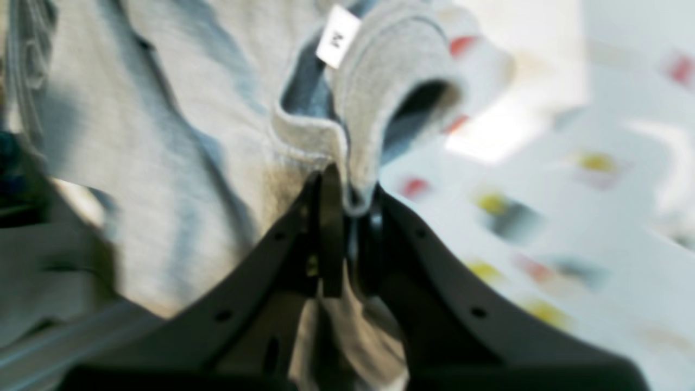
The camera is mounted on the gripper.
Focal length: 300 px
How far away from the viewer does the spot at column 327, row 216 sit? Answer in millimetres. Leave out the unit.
88

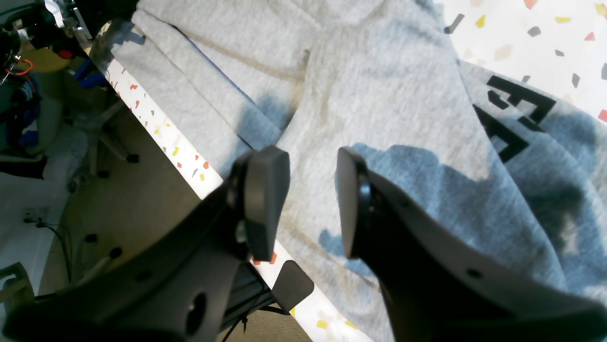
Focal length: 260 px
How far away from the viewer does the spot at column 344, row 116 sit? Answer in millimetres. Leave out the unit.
211

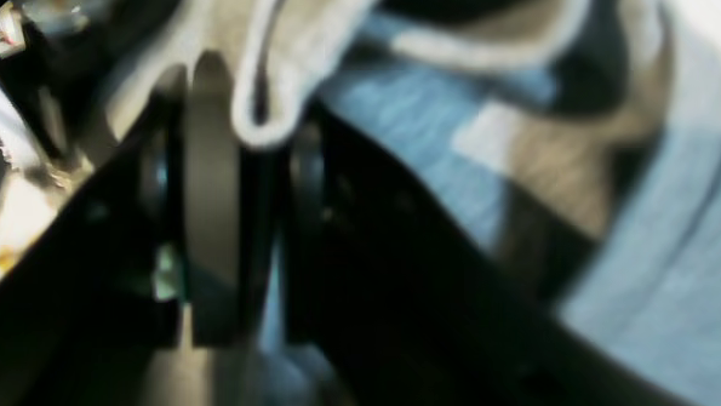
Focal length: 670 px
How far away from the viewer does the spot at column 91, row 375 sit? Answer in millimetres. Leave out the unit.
67

